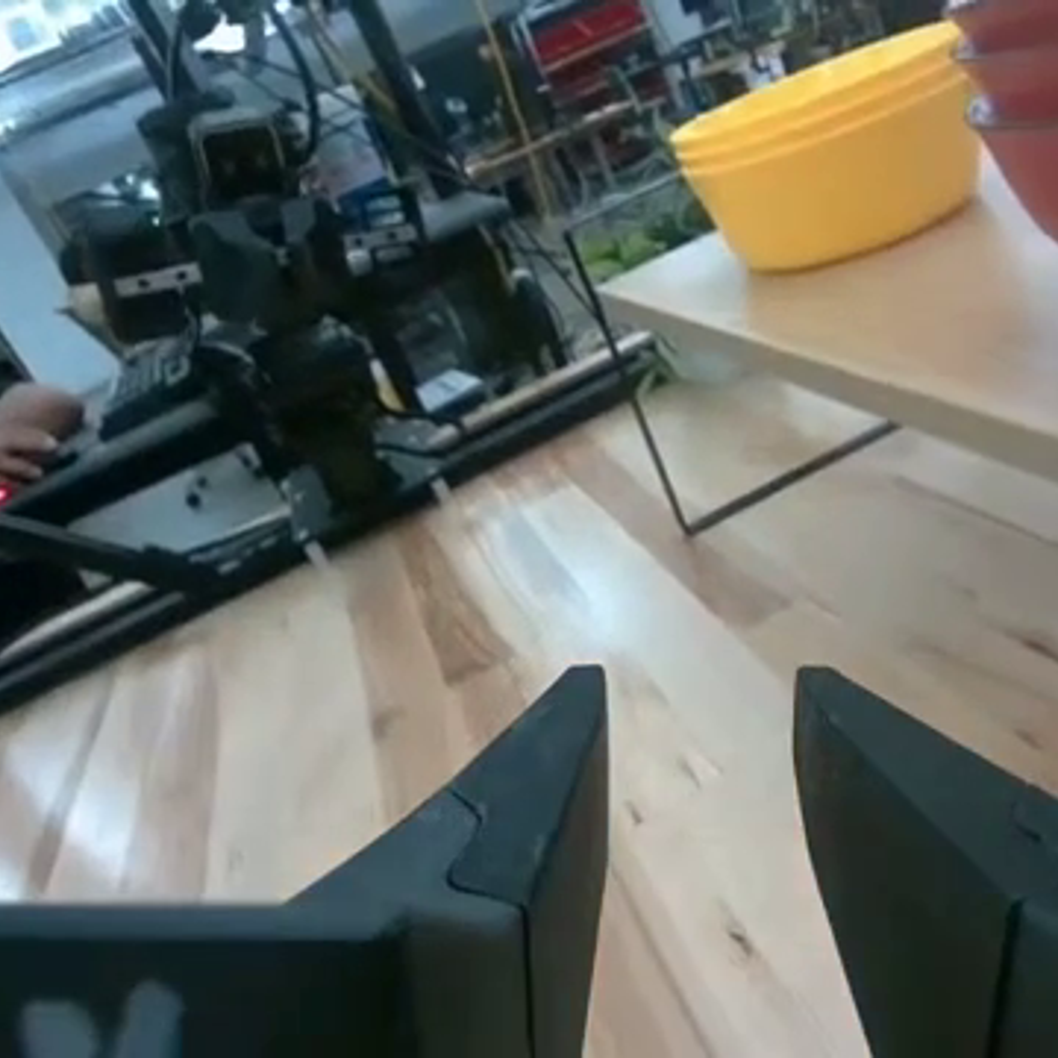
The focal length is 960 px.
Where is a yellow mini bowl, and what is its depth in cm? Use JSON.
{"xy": [824, 201], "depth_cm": 33.6}
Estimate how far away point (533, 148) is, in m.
4.034
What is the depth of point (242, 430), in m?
1.206
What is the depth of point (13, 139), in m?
3.891
